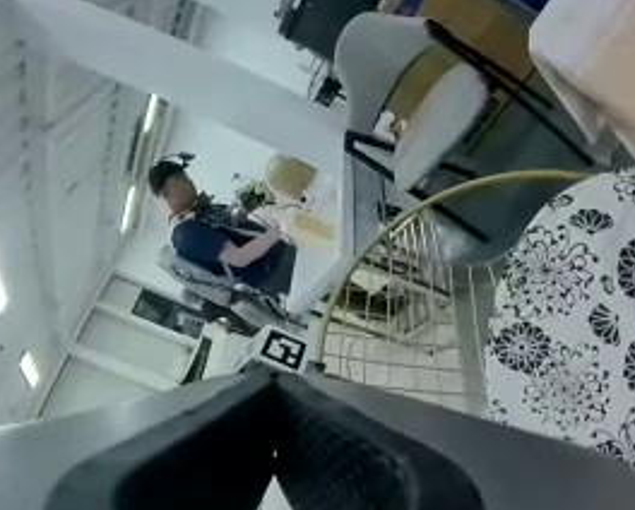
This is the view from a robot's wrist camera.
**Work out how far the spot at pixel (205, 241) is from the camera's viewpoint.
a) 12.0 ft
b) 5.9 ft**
b

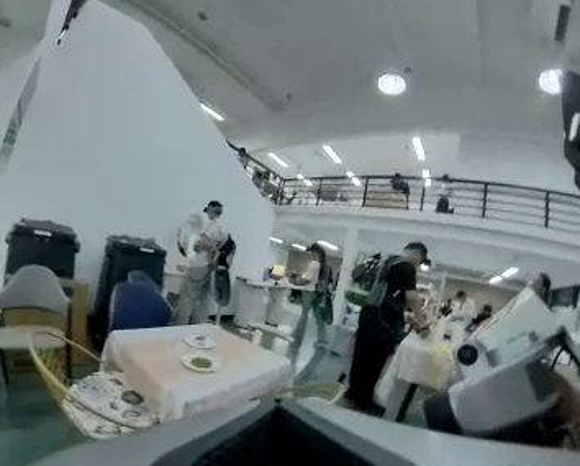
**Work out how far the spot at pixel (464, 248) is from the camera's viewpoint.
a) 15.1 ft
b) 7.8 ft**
a

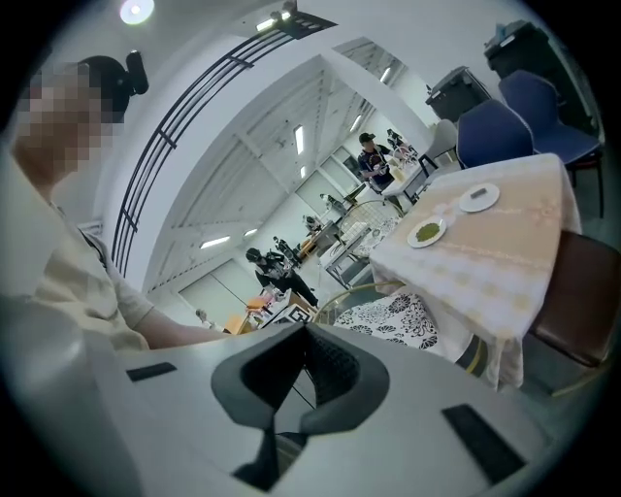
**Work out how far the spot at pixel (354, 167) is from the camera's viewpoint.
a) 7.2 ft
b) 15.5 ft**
b

